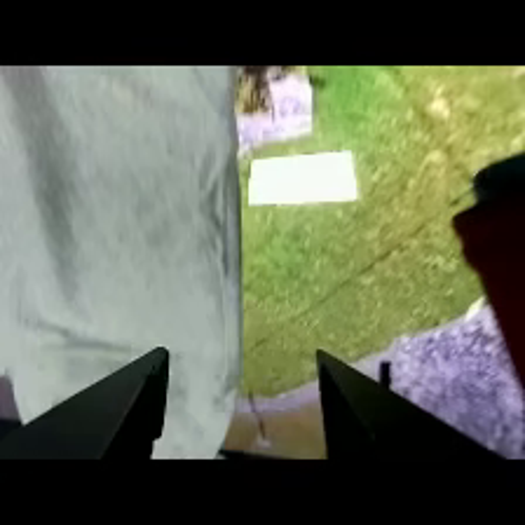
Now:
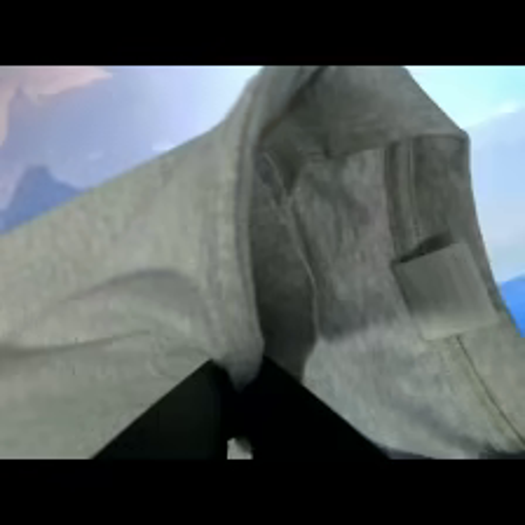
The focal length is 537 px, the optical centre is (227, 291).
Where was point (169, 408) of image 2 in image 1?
on the gripper
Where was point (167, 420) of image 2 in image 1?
on the gripper
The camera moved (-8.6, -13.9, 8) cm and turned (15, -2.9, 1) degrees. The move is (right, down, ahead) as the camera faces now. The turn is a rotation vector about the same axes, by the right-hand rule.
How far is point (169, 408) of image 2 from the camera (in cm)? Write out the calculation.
Same point in image 1: it moves with the camera, so can't triangulate
Depth ≈ 11.9 cm
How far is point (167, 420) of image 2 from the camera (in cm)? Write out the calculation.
Same point in image 1: it moves with the camera, so can't triangulate
Depth ≈ 11.3 cm
